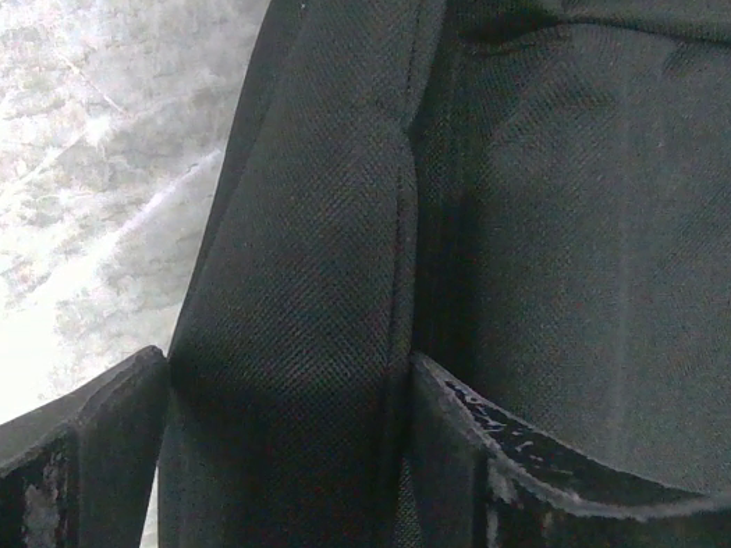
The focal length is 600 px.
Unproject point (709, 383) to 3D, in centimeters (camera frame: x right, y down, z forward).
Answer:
(10.5, 3.4, 19.3)

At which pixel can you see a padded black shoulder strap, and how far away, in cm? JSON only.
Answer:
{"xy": [311, 231], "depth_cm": 12.2}

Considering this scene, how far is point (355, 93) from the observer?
0.395ft

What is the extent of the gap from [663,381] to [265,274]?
0.424 ft

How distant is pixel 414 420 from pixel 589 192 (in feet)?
0.223

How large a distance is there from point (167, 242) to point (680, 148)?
0.149 meters

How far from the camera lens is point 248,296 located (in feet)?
0.405

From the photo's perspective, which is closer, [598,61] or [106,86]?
[598,61]

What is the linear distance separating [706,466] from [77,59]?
0.745 feet

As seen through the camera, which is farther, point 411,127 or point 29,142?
point 29,142

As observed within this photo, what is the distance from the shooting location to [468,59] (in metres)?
0.145

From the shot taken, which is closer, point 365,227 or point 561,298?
point 365,227

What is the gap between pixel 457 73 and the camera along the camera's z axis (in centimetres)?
14.5

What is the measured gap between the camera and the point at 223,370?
0.125 meters

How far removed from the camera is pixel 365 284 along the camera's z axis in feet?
0.404

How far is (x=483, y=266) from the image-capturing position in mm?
145

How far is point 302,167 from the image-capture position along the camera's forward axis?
0.122 m

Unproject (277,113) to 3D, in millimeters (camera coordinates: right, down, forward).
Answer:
(-19, -34, 127)
